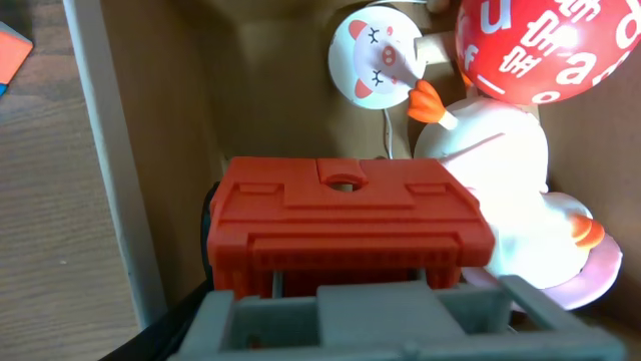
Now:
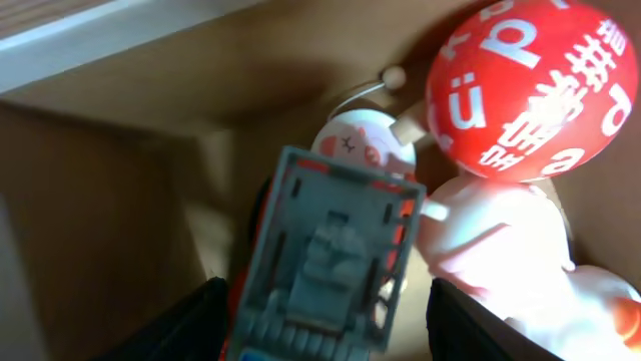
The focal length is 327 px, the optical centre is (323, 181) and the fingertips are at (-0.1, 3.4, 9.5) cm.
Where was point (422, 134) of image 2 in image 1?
[442, 55]
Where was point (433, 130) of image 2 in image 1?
[458, 47]
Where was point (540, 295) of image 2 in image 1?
[517, 201]
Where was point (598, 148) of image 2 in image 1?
[610, 63]
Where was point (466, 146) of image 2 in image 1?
[489, 52]
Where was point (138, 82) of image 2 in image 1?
out of view
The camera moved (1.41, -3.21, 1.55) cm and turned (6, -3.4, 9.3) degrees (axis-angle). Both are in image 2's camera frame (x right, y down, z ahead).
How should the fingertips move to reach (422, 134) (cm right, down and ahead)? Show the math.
Match in image 1: (442, 55)
Lens distortion: small
With the camera's turn undone = (442, 55) rotated by (-6, 3.4, -9.3) degrees = (440, 72)
Disparity in y = 72 - 134 = -62 px
Pixels from centre = 72 - 181 = -109 px
Depth = (focal length * move down - pixels from centre * move ahead) / disparity = (327 * (-3.21) - (-109) * 1.55) / (-62) = (-1049.67 - (-168.95)) / (-62) = -880.72 / (-62) = 14.2 cm
Right of the camera = (x - centre x) * depth / focal length = (422 - 323) * 14.2 / 327 = 4.3 cm
Down from the camera = (y - centre y) * depth / focal length = (134 - 181) * 14.2 / 327 = -2.0 cm
From the fingertips = (right, down, depth) - fingertips = (4.3, -2.0, 14.2) - (-0.1, 3.4, 9.5) = (4.4, -5.4, 4.7) cm
Is that point where the fingertips would close? no
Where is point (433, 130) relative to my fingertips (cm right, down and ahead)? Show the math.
Match in image 1: (458, 47)
Lens distortion: small
With the camera's turn undone = (458, 47) rotated by (-6, 3.4, -9.3) degrees = (455, 62)
Disparity in y = 62 - 130 = -68 px
Pixels from centre = 62 - 181 = -119 px
Depth = (focal length * move down - pixels from centre * move ahead) / disparity = (327 * (-3.21) - (-119) * 1.55) / (-68) = (-1049.67 - (-184.45)) / (-68) = -865.22 / (-68) = 12.7 cm
Right of the camera = (x - centre x) * depth / focal length = (433 - 323) * 12.7 / 327 = 4.3 cm
Down from the camera = (y - centre y) * depth / focal length = (130 - 181) * 12.7 / 327 = -2.0 cm
From the fingertips = (right, down, depth) - fingertips = (4.3, -2.0, 12.7) - (-0.1, 3.4, 9.5) = (4.4, -5.4, 3.2) cm
Is that point where the fingertips would close? no
